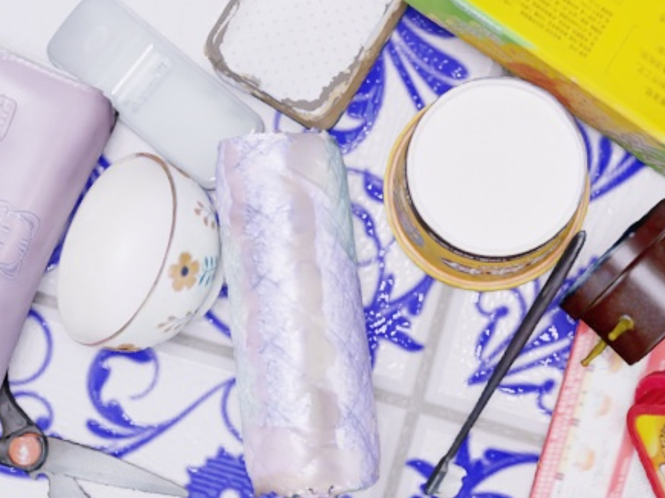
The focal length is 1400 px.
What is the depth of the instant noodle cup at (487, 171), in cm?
76.6
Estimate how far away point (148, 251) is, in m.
0.766
